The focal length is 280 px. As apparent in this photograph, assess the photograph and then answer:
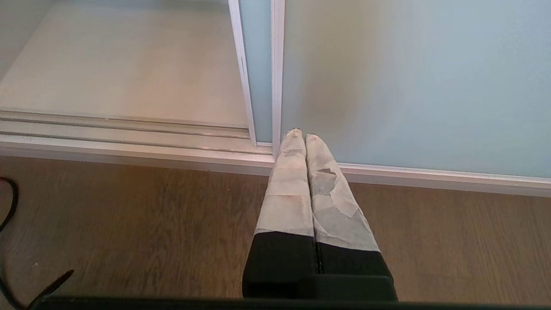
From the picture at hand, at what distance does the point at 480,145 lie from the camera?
58.5cm

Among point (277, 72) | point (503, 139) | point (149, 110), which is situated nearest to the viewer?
point (277, 72)

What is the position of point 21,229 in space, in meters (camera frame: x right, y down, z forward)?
(-0.639, 0.186, 0.687)

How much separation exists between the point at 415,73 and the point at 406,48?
2.19 inches

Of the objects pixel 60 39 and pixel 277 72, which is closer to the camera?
pixel 277 72

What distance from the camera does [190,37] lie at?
0.89 metres

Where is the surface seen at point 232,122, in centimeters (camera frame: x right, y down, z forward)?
(-12.2, -8.7, 75.3)

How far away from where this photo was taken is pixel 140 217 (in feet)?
2.33

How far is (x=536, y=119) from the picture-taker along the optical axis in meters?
0.50

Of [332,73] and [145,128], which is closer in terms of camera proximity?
[332,73]

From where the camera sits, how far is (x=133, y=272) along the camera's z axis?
65.2 centimetres

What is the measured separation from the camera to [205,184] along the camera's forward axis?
0.75 meters

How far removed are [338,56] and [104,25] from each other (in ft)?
2.87

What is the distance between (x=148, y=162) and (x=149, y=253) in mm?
235

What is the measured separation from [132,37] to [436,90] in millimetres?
884

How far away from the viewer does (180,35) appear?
0.89 meters

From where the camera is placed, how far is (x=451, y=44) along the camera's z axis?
0.36 metres

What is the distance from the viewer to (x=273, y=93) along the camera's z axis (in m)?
0.46

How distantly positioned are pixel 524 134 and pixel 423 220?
30.0 centimetres

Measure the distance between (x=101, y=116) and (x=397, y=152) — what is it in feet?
2.53

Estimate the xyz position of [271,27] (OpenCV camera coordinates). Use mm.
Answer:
(-7, -156, 340)

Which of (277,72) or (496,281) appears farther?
(496,281)

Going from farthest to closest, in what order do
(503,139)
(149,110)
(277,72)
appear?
(149,110) > (503,139) > (277,72)
